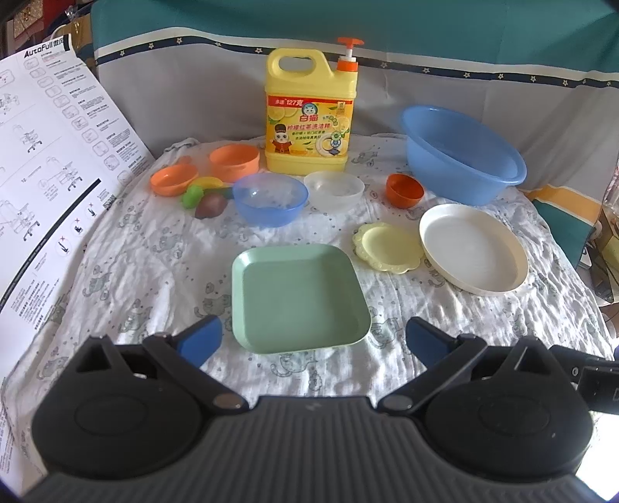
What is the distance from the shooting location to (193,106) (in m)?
0.571

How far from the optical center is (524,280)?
327mm

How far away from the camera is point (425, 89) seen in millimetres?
541

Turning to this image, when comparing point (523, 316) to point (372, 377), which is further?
point (523, 316)

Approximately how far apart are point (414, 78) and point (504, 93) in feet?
0.741

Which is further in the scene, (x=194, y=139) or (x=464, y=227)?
(x=194, y=139)

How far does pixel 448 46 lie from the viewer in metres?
0.434

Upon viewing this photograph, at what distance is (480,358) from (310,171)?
468 mm

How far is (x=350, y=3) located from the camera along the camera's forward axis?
15.89 inches

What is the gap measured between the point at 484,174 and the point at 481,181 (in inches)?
0.86

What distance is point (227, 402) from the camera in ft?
0.198

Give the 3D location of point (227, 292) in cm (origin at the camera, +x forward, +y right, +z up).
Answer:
(32.2, -9.9, -5.2)

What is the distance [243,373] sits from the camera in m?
0.252

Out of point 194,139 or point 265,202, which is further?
point 194,139

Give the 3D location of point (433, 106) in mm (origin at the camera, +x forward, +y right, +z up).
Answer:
(548, 273, 317)

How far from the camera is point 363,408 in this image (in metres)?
0.059

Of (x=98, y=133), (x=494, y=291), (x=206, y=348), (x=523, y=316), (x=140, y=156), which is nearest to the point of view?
(x=206, y=348)

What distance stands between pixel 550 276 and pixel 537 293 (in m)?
0.072

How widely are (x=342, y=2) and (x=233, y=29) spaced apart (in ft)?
0.805

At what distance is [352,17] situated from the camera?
0.430 metres

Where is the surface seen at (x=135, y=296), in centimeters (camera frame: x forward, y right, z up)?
(30.6, -22.1, -6.1)

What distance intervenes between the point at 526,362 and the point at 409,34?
0.602m

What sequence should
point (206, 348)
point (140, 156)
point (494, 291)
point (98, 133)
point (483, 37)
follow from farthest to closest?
point (140, 156), point (98, 133), point (483, 37), point (494, 291), point (206, 348)
